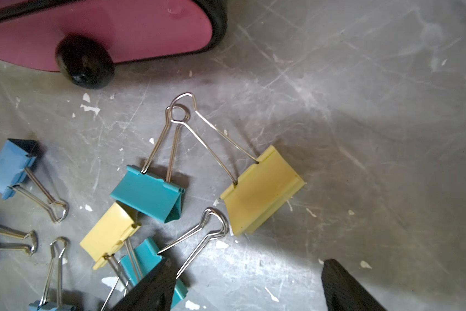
<question>Which is closer to the fingertips of the gripper in this image, the teal clip at pixel <149, 193> or the yellow clip at pixel <116, 226>?</question>
<answer>teal clip</answer>
<question>Should the teal clip at pixel <149, 193> go down or up in the frame in order to reach the black knob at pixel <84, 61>?</question>
<answer>up</answer>
<question>Quick check: is the black knob to the right of the end effector? Write 1 for yes and 0 for no.</question>
<answer>0</answer>
<question>Advancing 2.8cm: do the gripper fingertips stop short of the black knob? Write 1 for yes and 0 for no.</question>
<answer>1</answer>
